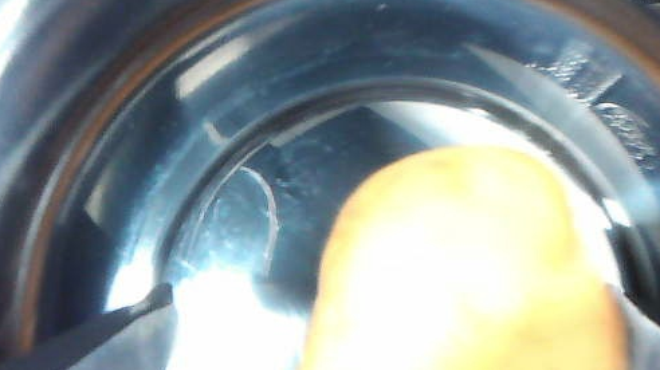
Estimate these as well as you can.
To grasp the orange-brown potato, the jaws have to slide right.
The orange-brown potato lies at roughly 9.6 cm from the camera.
